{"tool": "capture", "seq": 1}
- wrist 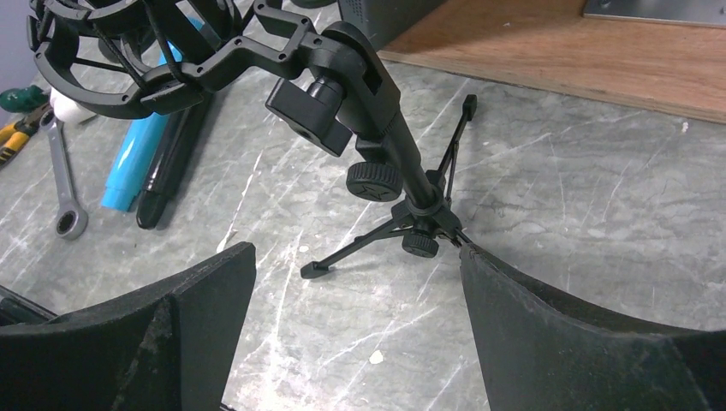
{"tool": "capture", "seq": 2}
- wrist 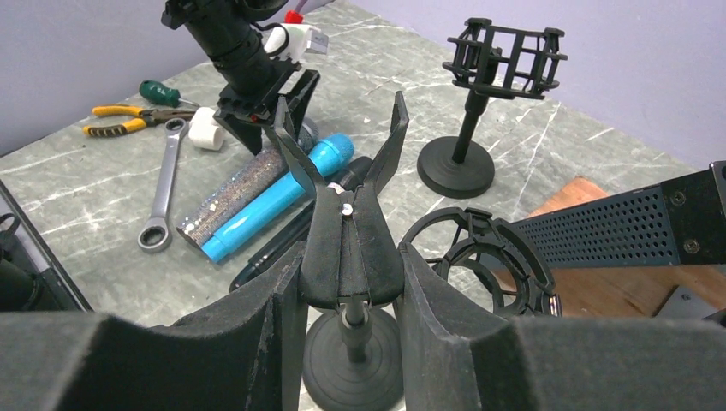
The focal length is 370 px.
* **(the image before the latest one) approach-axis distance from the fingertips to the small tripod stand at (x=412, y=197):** 5.4 centimeters
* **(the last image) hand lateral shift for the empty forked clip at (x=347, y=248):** Left by 0.2 centimeters
